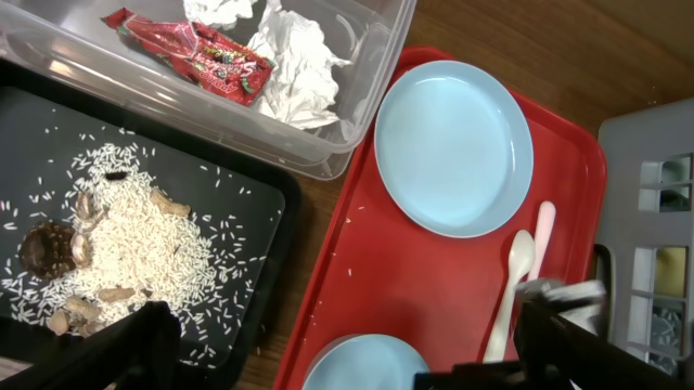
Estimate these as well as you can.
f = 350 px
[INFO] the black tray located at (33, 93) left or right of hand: left
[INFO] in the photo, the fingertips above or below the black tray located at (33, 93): below
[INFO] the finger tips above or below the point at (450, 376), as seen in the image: above
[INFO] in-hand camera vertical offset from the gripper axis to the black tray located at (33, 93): up: 2.3cm
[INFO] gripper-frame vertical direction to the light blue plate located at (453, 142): down
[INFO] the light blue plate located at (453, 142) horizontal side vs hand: right
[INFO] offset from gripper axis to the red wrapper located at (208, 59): left: 11.9cm, then up: 4.6cm
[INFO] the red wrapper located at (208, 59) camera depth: 30.1cm
